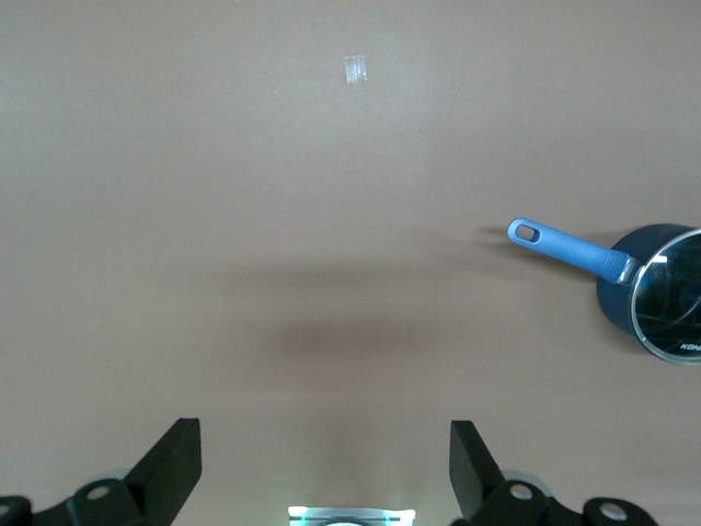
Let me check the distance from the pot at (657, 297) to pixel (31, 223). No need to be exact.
As the crow flies, the pot at (657, 297) to pixel (31, 223) is 83 centimetres.
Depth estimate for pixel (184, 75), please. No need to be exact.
In this image, the depth of pixel (184, 75) is roughly 52 centimetres.
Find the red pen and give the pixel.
I can't find the red pen in this picture.
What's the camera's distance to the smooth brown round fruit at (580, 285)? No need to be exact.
I don't see a smooth brown round fruit.
